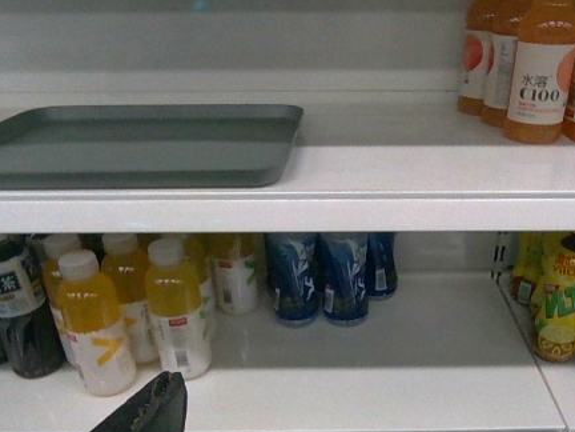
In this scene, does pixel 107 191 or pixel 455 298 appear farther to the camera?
pixel 455 298

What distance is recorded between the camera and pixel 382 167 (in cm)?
53.5

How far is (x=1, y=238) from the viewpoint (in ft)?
2.21

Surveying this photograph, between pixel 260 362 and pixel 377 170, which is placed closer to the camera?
pixel 377 170

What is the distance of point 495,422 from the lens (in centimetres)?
59.4

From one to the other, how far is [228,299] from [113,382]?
20.6 centimetres

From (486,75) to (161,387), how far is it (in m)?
0.67

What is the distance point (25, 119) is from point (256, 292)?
0.38 metres

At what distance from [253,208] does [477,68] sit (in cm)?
38.7

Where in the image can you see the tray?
(115, 143)

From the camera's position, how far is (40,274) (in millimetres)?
707

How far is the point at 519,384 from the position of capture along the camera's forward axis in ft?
2.12

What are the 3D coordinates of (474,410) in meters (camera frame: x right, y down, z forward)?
(0.229, 0.237, 0.615)

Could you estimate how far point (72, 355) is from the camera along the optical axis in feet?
2.26

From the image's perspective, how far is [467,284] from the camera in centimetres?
86.6

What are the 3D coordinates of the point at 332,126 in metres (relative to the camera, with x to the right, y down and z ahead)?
(0.058, -0.114, 0.685)

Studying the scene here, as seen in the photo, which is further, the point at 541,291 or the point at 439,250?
the point at 439,250

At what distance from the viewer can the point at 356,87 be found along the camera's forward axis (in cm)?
77.9
